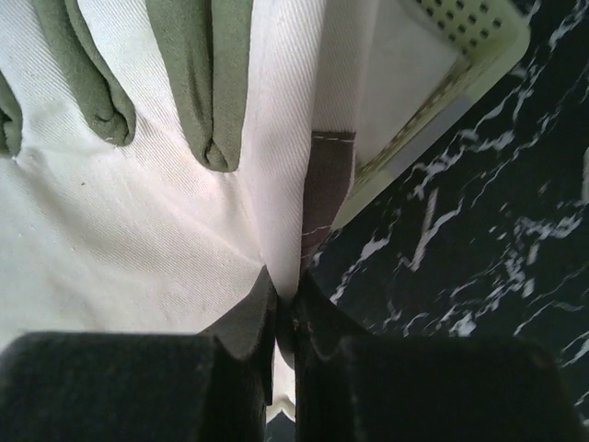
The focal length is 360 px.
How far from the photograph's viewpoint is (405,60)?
0.968 feet

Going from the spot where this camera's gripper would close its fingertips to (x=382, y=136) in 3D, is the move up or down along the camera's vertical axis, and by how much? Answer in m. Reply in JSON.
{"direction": "up", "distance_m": 0.092}

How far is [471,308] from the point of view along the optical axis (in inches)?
13.95

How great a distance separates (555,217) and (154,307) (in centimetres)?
37.1

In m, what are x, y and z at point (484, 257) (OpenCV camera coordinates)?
(0.185, 0.032, 0.351)

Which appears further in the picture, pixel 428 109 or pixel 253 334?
pixel 428 109

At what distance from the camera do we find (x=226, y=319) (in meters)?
0.087

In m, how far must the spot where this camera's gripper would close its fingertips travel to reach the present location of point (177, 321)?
0.078

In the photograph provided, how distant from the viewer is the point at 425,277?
35.1 centimetres

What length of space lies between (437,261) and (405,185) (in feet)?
0.266

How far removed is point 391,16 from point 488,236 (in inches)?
8.64

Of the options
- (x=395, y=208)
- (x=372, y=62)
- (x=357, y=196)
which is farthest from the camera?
(x=395, y=208)

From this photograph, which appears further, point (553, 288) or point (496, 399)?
point (553, 288)

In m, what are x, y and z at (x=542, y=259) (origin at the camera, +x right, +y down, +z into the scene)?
(0.245, 0.034, 0.353)

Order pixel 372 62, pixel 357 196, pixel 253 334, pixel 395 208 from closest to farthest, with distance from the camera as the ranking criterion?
1. pixel 253 334
2. pixel 357 196
3. pixel 372 62
4. pixel 395 208

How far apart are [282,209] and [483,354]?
0.210ft

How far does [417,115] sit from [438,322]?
20.0 centimetres

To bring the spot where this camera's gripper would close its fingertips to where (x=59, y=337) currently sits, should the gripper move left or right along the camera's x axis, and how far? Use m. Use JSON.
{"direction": "left", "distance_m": 0.019}

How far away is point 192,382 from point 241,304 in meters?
0.069

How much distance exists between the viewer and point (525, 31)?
26.0cm

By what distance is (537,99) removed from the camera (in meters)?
0.341

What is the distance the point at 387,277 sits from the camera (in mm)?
349

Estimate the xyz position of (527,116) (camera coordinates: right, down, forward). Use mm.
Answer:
(223, -104, 342)

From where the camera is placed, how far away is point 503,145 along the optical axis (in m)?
0.343

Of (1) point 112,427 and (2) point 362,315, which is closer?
(1) point 112,427

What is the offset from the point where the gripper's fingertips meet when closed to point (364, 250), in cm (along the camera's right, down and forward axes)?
(6.9, 0.5, 19.7)

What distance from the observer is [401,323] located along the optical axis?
0.353m
